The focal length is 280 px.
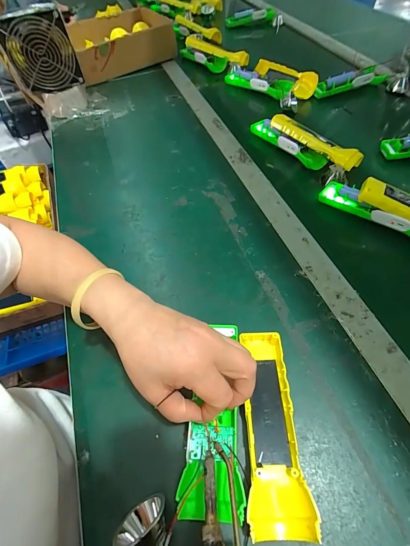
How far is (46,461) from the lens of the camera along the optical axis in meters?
0.212

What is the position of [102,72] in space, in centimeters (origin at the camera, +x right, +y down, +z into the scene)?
(-25.0, -49.3, 69.2)

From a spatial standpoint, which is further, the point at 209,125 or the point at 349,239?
the point at 209,125

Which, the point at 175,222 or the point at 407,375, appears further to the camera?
the point at 175,222

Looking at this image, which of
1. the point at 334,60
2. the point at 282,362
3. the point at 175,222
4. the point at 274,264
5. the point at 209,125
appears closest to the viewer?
the point at 282,362

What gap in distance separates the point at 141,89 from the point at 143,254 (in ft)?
1.688

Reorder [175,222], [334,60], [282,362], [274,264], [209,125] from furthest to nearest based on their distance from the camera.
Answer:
[334,60]
[209,125]
[175,222]
[274,264]
[282,362]

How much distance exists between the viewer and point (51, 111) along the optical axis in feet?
2.029

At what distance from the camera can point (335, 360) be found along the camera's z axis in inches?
11.65

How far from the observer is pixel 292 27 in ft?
2.969

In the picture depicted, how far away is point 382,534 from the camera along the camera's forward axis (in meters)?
0.220

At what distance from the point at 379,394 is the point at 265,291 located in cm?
15.3

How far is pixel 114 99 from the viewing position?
645 millimetres

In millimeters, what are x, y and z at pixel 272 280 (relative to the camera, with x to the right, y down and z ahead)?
(85, 9, 358)

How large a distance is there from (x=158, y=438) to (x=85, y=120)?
629mm

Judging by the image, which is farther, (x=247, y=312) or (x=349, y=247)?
(x=349, y=247)

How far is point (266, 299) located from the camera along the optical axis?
34.3 centimetres

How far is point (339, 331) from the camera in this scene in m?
0.315

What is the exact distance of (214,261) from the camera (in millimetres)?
380

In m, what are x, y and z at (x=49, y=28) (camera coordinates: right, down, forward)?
(-0.284, -0.448, 0.516)

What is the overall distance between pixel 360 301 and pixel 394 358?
0.070 meters

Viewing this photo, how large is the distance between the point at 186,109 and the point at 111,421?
1.988 ft

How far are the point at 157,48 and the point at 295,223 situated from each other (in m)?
0.639
